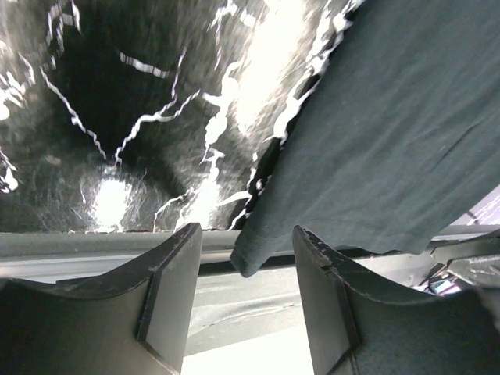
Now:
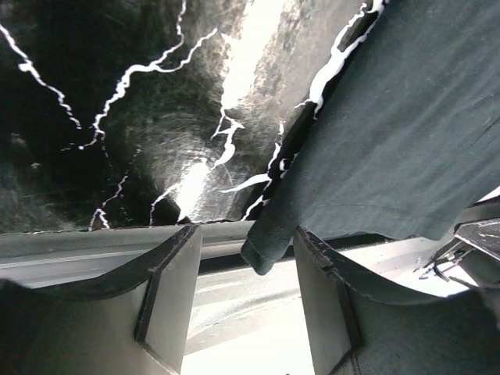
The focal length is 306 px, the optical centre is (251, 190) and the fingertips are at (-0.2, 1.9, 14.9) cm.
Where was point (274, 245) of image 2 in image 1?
[255, 251]
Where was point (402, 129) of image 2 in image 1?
[360, 156]
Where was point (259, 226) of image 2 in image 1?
[243, 234]
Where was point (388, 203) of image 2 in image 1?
[362, 219]
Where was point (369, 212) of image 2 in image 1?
[344, 227]
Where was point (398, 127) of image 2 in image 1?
[356, 154]
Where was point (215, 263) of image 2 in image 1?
[208, 267]
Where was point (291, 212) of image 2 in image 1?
[266, 223]
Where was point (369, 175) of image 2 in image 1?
[337, 194]
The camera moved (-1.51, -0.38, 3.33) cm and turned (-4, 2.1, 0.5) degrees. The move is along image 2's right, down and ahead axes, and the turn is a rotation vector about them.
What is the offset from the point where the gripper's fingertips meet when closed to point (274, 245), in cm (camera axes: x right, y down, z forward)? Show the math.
Same point in image 1: (255, 251)
Lens distortion: small
With the camera's turn undone = (255, 251) rotated by (4, -2.1, -0.5) degrees = (244, 229)
Shift in x = 244 - 274 = -30 px
Pixels from centre = 244 - 251 = -7 px
Depth = (focal length * move right - pixels from centre * move ahead) / shift = (306 * (-1.51) - (-7) * 3.33) / (-30) = (-462.06 - (-23.31)) / (-30) = -438.75 / (-30) = 14.6 cm
Right of the camera = (x - centre x) * depth / focal length = (274 - 251) * 14.6 / 306 = 1.1 cm
Down from the camera = (y - centre y) * depth / focal length = (245 - 190) * 14.6 / 306 = 2.6 cm
Offset = (right, down, depth) - fingertips = (1.1, 2.6, 14.6) - (-0.2, 1.9, 14.9) = (1.3, 0.7, -0.3) cm
Between the fingers? yes
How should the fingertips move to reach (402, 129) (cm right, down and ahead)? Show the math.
Same point in image 1: (360, 156)
Lens distortion: small
With the camera's turn undone = (360, 156) rotated by (4, -2.1, -0.5) degrees = (348, 134)
Shift in x = 348 - 402 = -54 px
Pixels from centre = 348 - 251 = 97 px
Depth = (focal length * move right - pixels from centre * move ahead) / shift = (306 * (-1.51) - 97 * 3.33) / (-54) = (-462.06 - 323.01) / (-54) = -785.07 / (-54) = 14.5 cm
Right of the camera = (x - centre x) * depth / focal length = (402 - 251) * 14.5 / 306 = 7.2 cm
Down from the camera = (y - centre y) * depth / focal length = (129 - 190) * 14.5 / 306 = -2.9 cm
Offset = (right, down, depth) - fingertips = (7.2, -2.9, 14.5) - (-0.2, 1.9, 14.9) = (7.4, -4.8, -0.4) cm
Between the fingers? no
